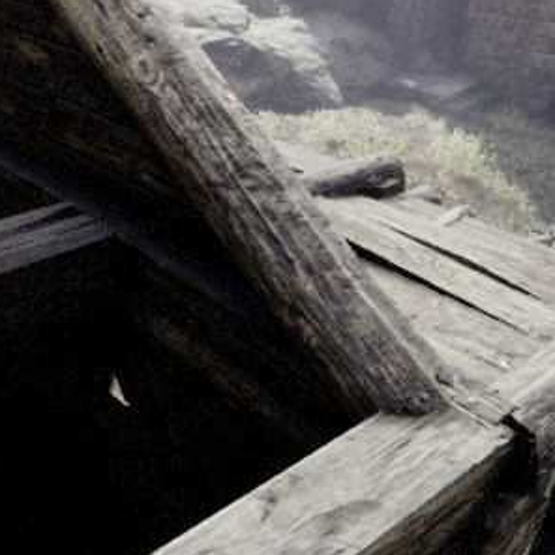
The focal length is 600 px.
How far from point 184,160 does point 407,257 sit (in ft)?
5.48

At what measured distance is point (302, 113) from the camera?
1942 cm

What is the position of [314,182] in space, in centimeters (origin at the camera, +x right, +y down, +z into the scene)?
(23, -62, 450)

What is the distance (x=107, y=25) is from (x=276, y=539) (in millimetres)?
2402

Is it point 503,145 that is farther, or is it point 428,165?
point 503,145

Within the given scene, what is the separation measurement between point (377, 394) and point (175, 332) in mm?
1432

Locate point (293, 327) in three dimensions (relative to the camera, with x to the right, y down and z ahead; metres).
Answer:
(0.06, 0.22, 2.51)

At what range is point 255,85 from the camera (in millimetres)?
19718

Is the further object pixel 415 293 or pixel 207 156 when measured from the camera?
pixel 415 293

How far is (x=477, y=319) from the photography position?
3.37 m

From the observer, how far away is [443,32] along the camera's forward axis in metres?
24.2

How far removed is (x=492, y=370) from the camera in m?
2.91

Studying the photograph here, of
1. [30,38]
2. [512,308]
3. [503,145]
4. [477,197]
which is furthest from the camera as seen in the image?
[503,145]

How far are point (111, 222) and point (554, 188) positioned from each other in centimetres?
1562

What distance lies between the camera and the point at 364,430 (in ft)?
7.33

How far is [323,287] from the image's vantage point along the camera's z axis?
97.9 inches

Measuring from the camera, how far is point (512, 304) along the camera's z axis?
3.55m

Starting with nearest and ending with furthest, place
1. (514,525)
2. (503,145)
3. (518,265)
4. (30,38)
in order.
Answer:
(514,525) → (30,38) → (518,265) → (503,145)

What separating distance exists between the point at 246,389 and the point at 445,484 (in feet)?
4.23

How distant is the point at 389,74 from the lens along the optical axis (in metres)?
22.9

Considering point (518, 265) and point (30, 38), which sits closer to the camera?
point (30, 38)

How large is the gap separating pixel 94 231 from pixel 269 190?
126cm

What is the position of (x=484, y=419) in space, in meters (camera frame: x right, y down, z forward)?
(0.76, 0.55, 2.31)
